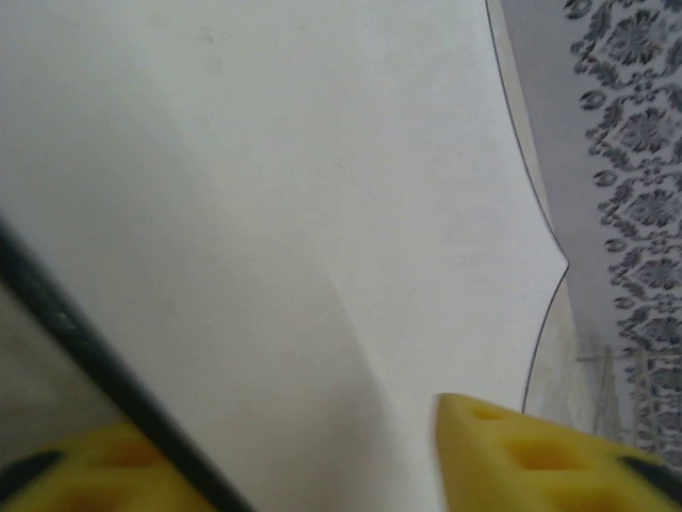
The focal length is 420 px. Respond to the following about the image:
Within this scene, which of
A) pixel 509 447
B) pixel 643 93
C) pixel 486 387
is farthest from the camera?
pixel 643 93

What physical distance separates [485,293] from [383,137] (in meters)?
0.119

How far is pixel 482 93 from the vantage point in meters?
0.247

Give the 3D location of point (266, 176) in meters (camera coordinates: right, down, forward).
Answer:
(-0.020, -0.025, 0.125)

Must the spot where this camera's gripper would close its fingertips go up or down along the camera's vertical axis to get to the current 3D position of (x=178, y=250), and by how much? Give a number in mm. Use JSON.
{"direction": "up", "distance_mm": 37}

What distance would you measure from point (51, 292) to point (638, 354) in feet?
1.479

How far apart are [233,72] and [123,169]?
44mm

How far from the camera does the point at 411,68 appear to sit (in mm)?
189

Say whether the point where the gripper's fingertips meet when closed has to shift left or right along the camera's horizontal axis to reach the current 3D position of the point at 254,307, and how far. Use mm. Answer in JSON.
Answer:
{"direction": "left", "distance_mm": 24}

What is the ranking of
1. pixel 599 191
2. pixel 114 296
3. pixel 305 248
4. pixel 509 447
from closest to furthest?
1. pixel 509 447
2. pixel 114 296
3. pixel 305 248
4. pixel 599 191

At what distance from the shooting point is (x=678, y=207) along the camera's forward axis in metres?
0.293

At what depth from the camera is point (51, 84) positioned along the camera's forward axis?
0.085 meters

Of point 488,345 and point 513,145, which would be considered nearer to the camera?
point 488,345

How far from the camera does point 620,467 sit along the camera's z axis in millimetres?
62

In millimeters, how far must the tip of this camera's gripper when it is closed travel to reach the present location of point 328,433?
53

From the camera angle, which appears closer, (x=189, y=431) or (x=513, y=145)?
(x=189, y=431)

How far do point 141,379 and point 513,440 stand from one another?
0.260ft

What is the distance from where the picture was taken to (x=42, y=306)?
3.24 inches

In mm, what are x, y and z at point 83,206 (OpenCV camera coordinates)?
(-53, -11, 88)

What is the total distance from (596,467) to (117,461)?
7.7 cm

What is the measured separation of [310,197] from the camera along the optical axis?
0.139 metres

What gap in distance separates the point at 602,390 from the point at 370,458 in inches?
14.51

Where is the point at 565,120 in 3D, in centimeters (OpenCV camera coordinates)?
(16.6, -10.0, 29.7)

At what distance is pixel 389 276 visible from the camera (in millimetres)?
171

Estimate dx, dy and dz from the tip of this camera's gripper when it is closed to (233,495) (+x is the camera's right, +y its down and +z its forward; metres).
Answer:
(-0.028, 0.030, 0.019)

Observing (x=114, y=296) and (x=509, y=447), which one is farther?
(x=114, y=296)

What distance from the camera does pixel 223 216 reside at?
4.48 inches
